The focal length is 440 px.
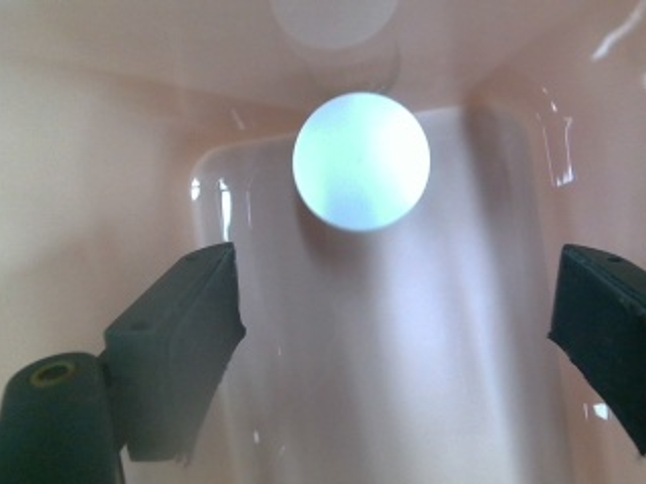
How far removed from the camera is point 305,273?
0.18 metres

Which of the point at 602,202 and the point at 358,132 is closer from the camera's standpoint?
the point at 358,132

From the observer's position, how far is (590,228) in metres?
0.16

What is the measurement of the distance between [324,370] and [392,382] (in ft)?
0.10

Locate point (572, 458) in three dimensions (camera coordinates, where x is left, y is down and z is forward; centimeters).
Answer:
(-10.0, 8.8, 16.8)

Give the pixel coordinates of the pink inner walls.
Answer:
[51,152]

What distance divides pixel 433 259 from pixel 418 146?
6.5 cm

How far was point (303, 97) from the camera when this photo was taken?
0.600ft

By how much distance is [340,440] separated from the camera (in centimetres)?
18.6

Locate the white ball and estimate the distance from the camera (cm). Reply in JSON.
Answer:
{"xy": [362, 160], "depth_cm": 12.5}

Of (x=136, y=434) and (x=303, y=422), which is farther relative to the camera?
(x=303, y=422)

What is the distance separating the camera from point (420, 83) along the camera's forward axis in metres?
0.17

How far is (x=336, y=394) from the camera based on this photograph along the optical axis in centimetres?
18.5

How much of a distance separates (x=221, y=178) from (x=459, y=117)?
0.10 m

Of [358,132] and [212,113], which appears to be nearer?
[358,132]

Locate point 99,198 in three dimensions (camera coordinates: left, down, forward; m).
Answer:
(0.096, -0.019, 0.196)

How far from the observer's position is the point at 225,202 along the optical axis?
0.622 feet

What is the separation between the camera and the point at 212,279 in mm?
86
